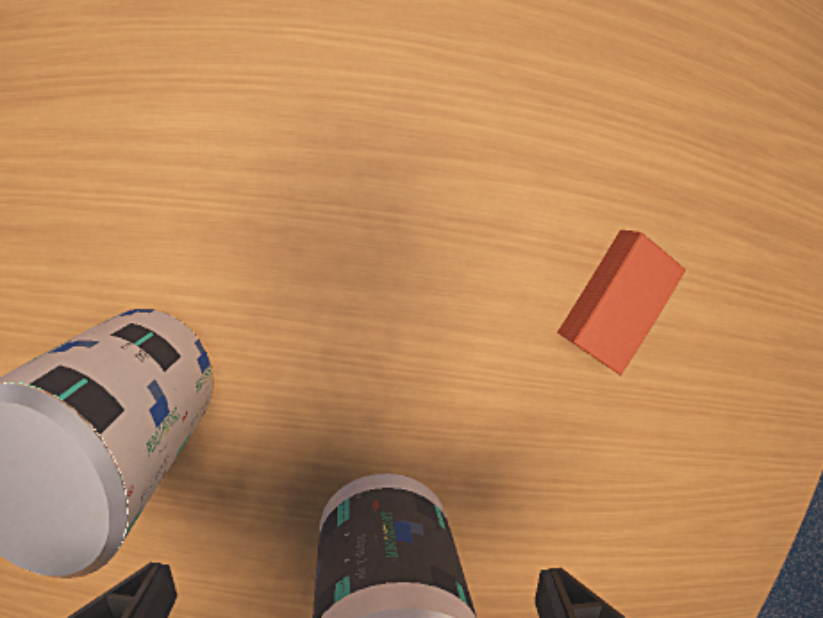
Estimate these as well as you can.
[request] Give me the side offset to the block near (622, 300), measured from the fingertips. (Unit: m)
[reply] right by 0.113
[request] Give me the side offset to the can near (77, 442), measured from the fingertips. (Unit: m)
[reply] left by 0.074
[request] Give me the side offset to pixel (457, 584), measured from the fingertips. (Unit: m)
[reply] right by 0.036
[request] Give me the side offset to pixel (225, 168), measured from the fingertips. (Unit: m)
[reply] left by 0.064
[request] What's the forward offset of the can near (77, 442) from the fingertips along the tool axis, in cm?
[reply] 1.3
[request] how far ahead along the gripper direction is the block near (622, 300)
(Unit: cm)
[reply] 12.7
